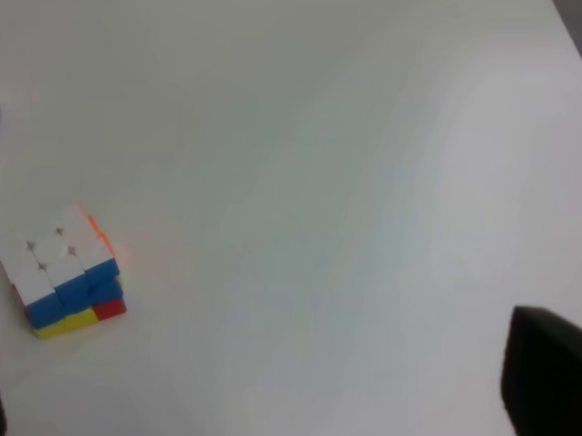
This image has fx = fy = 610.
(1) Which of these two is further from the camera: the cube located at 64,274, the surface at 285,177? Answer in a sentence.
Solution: Of the cube located at 64,274 and the surface at 285,177, the more remote from the camera is the surface at 285,177.
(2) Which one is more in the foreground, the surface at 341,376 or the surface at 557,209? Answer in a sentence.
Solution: Weighing the surface at 341,376 against the surface at 557,209 for camera distance, the nearer is the surface at 341,376.
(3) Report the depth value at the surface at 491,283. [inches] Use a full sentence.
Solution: The camera's distance to the surface at 491,283 comes out to 17.7 in.
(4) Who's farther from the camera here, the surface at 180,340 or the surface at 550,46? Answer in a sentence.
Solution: When the surface at 180,340 and the surface at 550,46 are compared by camera distance, the farther is the surface at 550,46.
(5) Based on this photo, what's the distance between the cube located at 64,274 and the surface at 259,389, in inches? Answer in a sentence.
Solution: The Euclidean distance from the cube located at 64,274 to the surface at 259,389 measures 5.7 in.
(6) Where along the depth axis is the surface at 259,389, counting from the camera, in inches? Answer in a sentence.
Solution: Along the camera's viewing axis, the surface at 259,389 is 15.6 in out.
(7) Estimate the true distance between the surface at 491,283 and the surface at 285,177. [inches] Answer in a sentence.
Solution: The 3D distance between the surface at 491,283 and the surface at 285,177 comes to 7.2 in.
